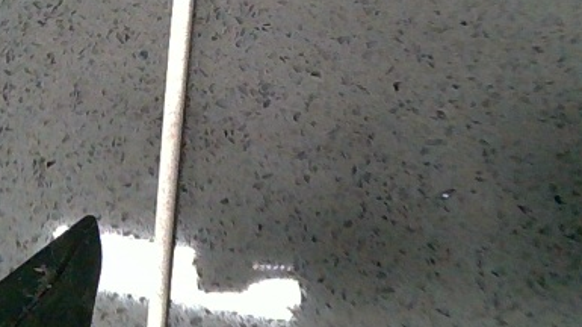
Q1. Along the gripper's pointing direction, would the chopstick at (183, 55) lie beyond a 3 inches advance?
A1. yes

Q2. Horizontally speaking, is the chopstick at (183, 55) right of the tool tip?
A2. no

